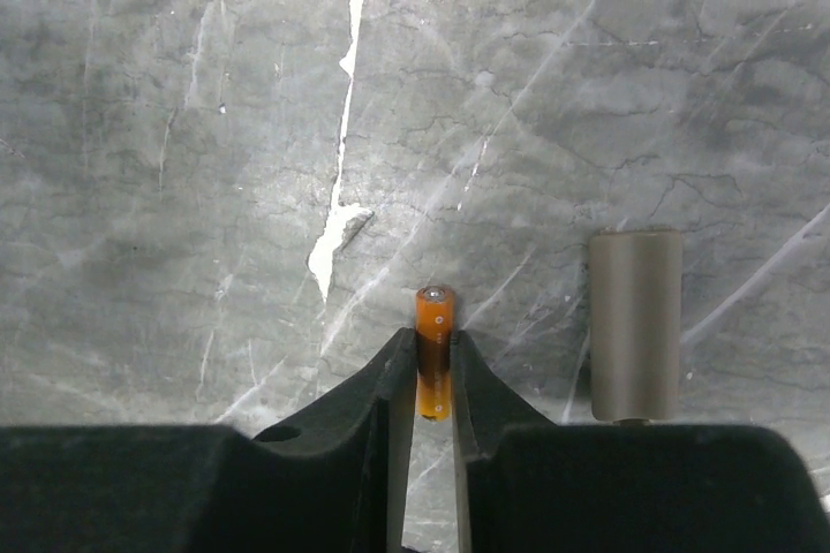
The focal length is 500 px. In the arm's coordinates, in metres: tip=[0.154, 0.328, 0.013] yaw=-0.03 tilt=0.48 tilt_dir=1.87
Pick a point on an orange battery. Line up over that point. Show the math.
Orange battery: at (436, 296)
Where the gripper would land: (433, 330)
Offset right in the picture ≈ 0.002 m
Offset up in the picture ≈ 0.013 m
Picture right, in the arm's axes = (cos(yaw), sin(yaw)) = (cos(-0.03), sin(-0.03)) = (1.000, -0.030)
Picture up, in the arm's axes = (-sin(yaw), cos(yaw)) = (0.030, 1.000)
Move = offset right × picture right + offset up × picture up = 0.002 × (1.000, -0.030) + 0.013 × (0.030, 1.000) = (0.002, 0.013) m
New position = tip + move = (0.154, 0.328) + (0.002, 0.013) = (0.156, 0.341) m
Length of the move = √(0.002² + 0.013²) = 0.013 m
Already lined up (within 0.02 m)? 0.013 < 0.02, so yes
